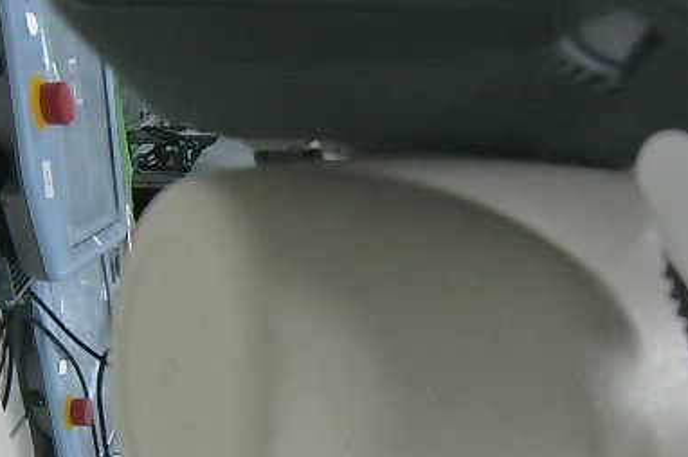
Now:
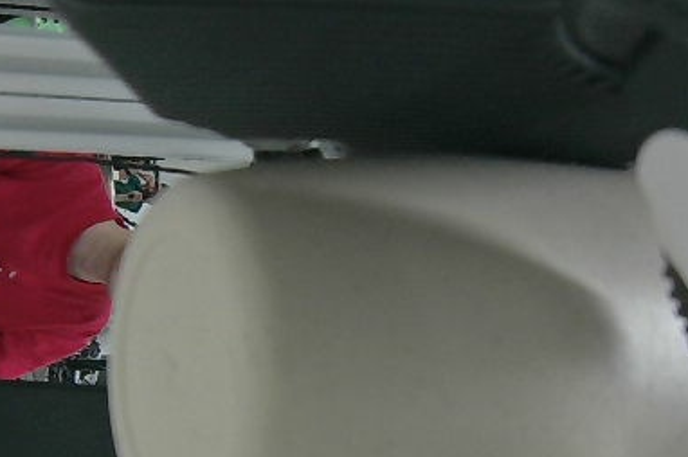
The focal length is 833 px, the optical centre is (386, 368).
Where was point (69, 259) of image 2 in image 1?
out of view
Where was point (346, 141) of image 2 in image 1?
on the gripper
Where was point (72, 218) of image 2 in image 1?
hidden
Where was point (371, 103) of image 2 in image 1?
on the gripper
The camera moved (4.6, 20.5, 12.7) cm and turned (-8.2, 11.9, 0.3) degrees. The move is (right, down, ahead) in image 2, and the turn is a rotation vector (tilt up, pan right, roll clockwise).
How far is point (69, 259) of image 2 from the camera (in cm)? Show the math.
Match in image 1: out of view, so can't triangulate
Depth ≈ 152.2 cm
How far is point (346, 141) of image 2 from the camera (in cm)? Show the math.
Match in image 1: it moves with the camera, so can't triangulate
Depth ≈ 10.1 cm
